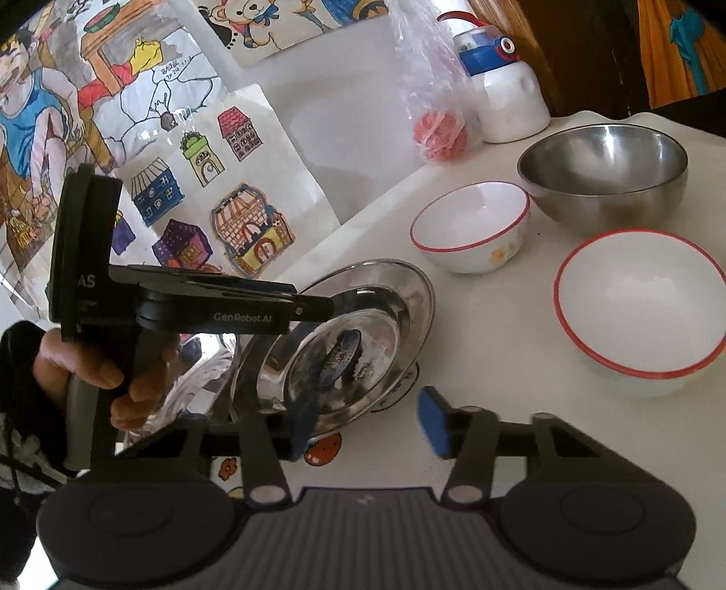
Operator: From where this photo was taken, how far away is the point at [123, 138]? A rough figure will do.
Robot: 27 cm
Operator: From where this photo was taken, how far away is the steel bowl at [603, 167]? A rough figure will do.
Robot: 19 cm
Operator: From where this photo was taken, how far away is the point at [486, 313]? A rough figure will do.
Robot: 20 cm
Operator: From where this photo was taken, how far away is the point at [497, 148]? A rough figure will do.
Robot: 38 cm
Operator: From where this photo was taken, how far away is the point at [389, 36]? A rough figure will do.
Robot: 37 cm
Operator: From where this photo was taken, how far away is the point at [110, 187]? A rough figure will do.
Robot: 12 cm
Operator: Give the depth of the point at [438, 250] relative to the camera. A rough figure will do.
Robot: 21 cm
